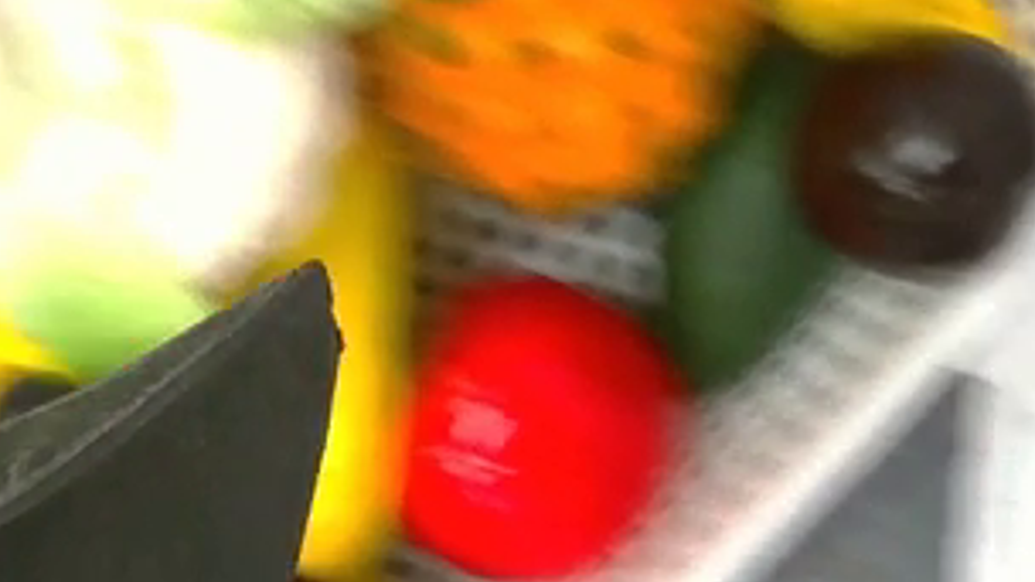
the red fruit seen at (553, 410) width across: 7 centimetres.
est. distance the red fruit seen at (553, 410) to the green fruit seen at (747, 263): 6 centimetres.
